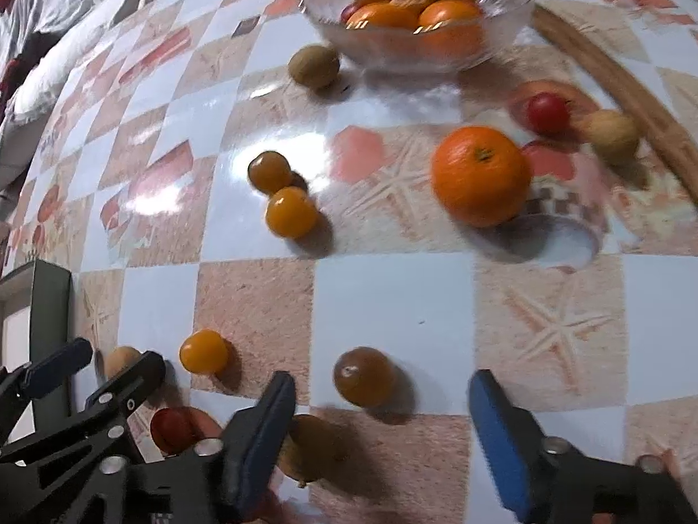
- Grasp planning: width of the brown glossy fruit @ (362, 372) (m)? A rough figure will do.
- 0.02m.
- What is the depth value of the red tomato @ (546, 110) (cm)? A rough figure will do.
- 13cm.
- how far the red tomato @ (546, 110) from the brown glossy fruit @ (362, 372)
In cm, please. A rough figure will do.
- 13cm.
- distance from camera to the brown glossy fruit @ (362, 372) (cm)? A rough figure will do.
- 12cm.
